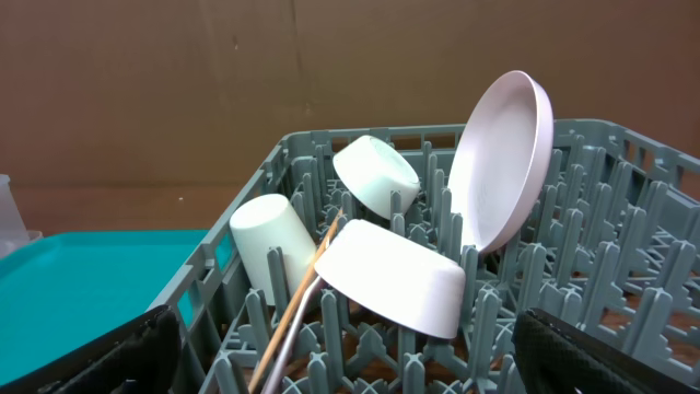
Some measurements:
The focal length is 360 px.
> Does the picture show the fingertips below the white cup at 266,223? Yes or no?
Yes.
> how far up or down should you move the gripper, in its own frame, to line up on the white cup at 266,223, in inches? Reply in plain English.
It's 3.0 in down in the gripper's frame.
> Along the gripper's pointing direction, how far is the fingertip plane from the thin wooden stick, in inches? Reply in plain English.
I'd say 3.7 in.
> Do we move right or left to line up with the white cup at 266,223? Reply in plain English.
left
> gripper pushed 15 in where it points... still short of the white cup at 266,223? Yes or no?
No
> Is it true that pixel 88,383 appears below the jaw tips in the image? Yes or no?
Yes.
